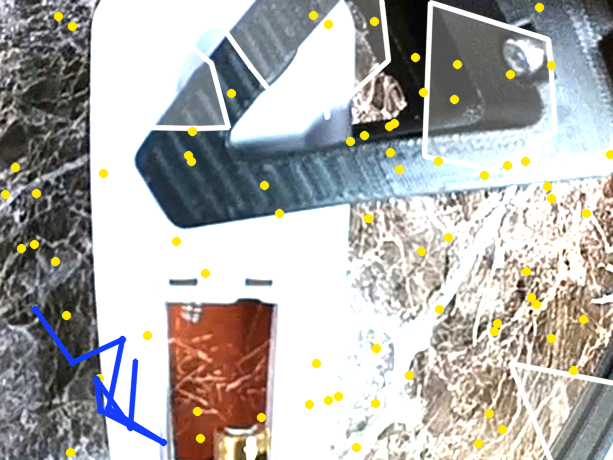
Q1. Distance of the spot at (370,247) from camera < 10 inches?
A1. Yes.

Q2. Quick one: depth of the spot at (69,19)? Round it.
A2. 5 inches.

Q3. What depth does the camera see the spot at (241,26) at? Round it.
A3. 3 inches.

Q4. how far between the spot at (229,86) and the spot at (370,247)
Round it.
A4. 4 inches.

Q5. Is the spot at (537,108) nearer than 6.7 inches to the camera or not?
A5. Yes.

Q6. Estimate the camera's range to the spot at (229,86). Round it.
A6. 3 inches.

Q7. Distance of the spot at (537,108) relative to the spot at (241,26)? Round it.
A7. 2 inches.

